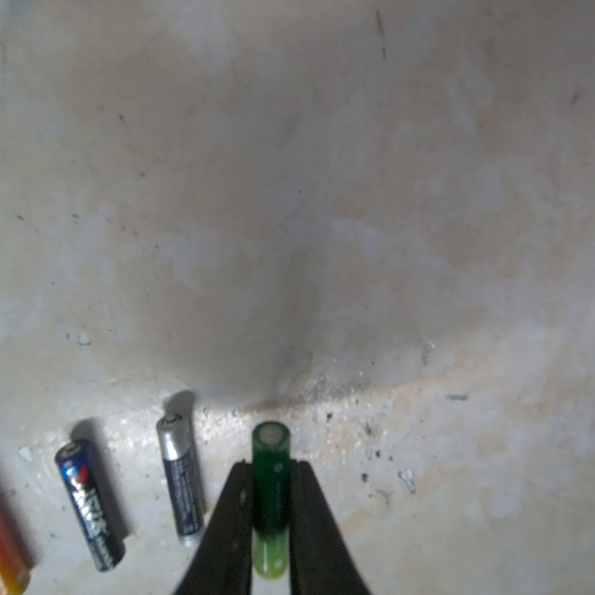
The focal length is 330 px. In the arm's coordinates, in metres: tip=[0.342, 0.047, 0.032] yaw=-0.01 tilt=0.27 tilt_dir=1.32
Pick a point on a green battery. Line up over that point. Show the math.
Green battery: pixel (268, 442)
Going straight down, the gripper lands at: (272, 485)
Gap right in the image ≈ -0.002 m
Gap up in the image ≈ 0.019 m
Image right, in the arm's axes = (cos(yaw), sin(yaw)) = (cos(-0.01), sin(-0.01)) = (1.000, -0.010)
Image up, in the arm's axes = (-sin(yaw), cos(yaw)) = (0.010, 1.000)
Move = gap right * image right + gap up * image up = -0.002 * (1.000, -0.010) + 0.019 * (0.010, 1.000) = (-0.002, 0.019) m
Goal = tip + move = (0.342, 0.047) + (-0.002, 0.019) = (0.340, 0.066) m
Length of the move = sqrt((-0.002)^2 + 0.019^2) = 0.019 m
Lined up to begin with (within 0.02 m)? 0.019 < 0.02, so yes
